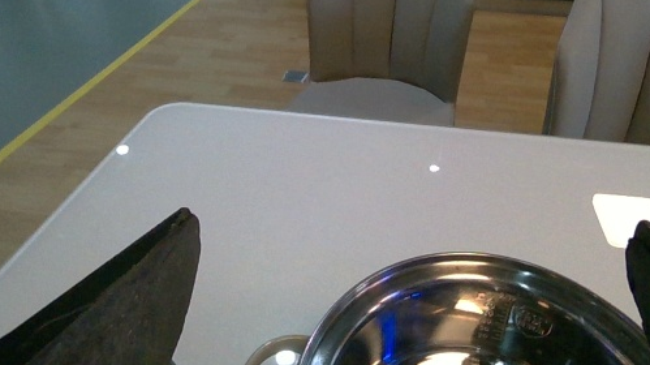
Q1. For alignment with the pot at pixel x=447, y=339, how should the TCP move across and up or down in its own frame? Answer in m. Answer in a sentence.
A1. In the tool frame, pointing the fingers straight at the pot at pixel x=447, y=339 calls for a shift of 0.053 m to the right and 0.260 m down.

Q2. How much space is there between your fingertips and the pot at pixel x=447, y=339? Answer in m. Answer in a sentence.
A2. The pot at pixel x=447, y=339 sits 0.316 m from the gripper's fingertips.

